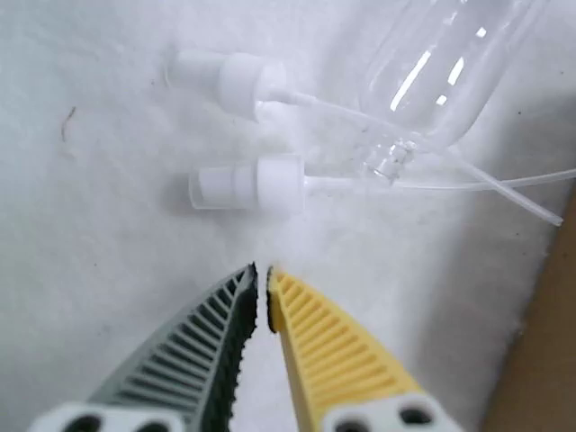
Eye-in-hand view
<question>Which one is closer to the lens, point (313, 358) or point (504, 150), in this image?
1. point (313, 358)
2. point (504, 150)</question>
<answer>1. point (313, 358)</answer>
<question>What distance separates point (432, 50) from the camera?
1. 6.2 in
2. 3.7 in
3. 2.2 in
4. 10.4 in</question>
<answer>1. 6.2 in</answer>
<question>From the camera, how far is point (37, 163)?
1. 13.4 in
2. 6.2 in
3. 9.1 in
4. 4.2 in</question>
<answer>2. 6.2 in</answer>
